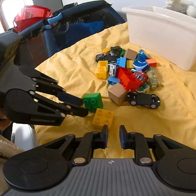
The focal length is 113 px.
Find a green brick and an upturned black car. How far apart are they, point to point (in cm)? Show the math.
Green brick: pixel (92, 102), depth: about 20.7 cm
Upturned black car: pixel (143, 100), depth: about 20.9 cm
Difference in the image plane: about 9.6 cm
Depth difference = 20.9 - 20.7 = 0.2 cm
Distance = sqrt(difference in the image plane^2 + depth difference^2) = sqrt(9.6^2 + 0.2^2) = 9.6 cm
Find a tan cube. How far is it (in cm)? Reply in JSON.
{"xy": [116, 94], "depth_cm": 21.0}
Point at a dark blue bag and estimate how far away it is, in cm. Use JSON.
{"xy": [78, 25], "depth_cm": 61.9}
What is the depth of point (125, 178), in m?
0.04
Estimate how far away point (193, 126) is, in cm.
17.3
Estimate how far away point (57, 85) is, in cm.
19.1
